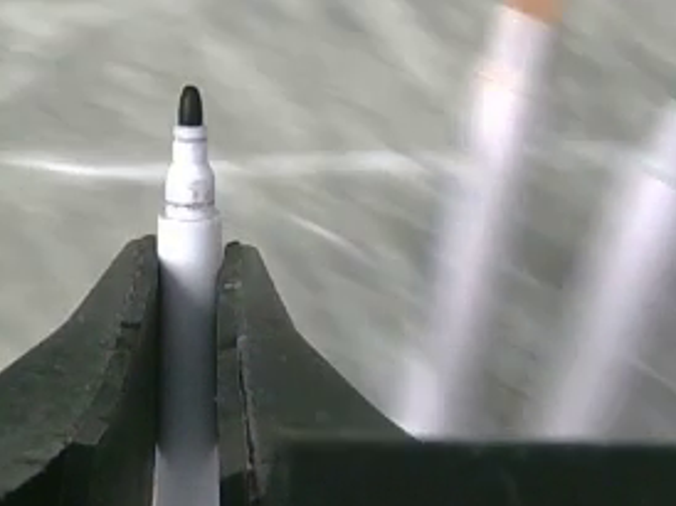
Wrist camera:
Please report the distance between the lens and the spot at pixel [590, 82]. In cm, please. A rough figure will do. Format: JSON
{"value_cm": 19}
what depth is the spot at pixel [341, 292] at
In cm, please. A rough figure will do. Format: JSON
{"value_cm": 22}
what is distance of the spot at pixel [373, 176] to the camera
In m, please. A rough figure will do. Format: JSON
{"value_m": 0.20}
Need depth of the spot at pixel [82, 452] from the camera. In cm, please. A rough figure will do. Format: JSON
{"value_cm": 7}
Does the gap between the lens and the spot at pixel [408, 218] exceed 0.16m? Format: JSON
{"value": true}
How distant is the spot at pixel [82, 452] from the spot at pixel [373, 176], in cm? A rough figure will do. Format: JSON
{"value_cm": 14}
